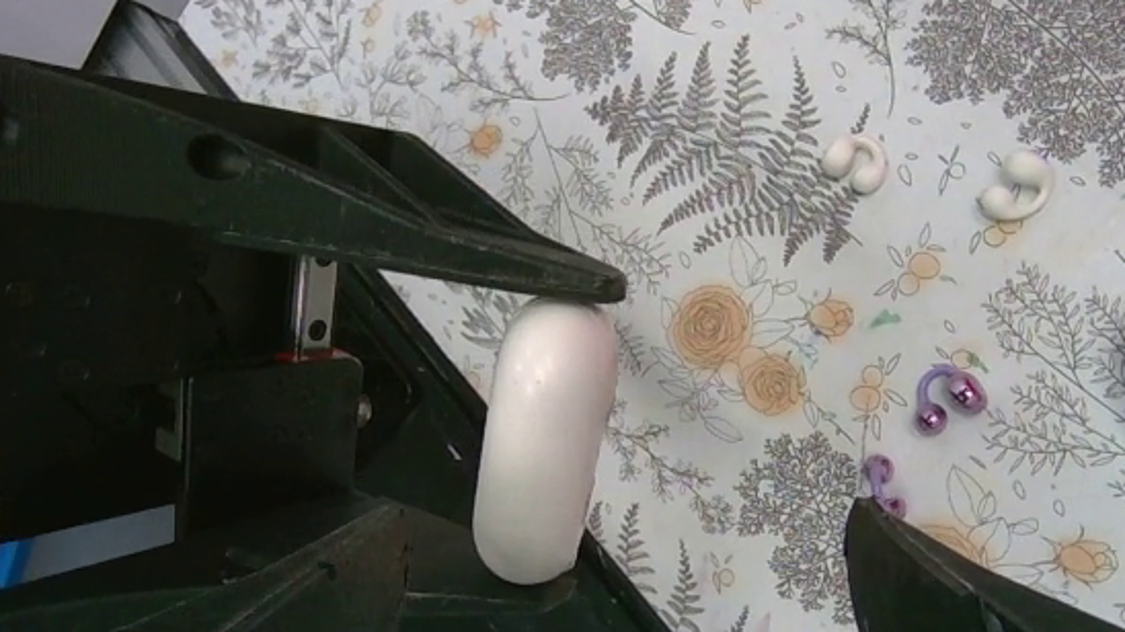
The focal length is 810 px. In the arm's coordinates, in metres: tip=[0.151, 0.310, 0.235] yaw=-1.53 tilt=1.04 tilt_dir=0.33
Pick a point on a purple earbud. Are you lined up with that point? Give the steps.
Purple earbud: at (965, 388)
Where the gripper would land if lowered straight down: (862, 510)
Error right in the picture: about 0.044 m
Error up in the picture: about 0.047 m
Picture right, in the arm's axes = (cos(yaw), sin(yaw)) = (cos(-1.53), sin(-1.53)) = (0.041, -0.999)
Picture up, in the arm's axes = (-sin(yaw), cos(yaw)) = (0.999, 0.041)
Move = error right * picture right + error up * picture up = 0.044 * (0.041, -0.999) + 0.047 * (0.999, 0.041) = (0.049, -0.042) m
New position = tip + move = (0.151, 0.310) + (0.049, -0.042) = (0.200, 0.268) m
Distance to move = sqrt(0.049^2 + (-0.042)^2) = 0.065 m
Lined up (within 0.02 m)? 0.065 >= 0.02, so no
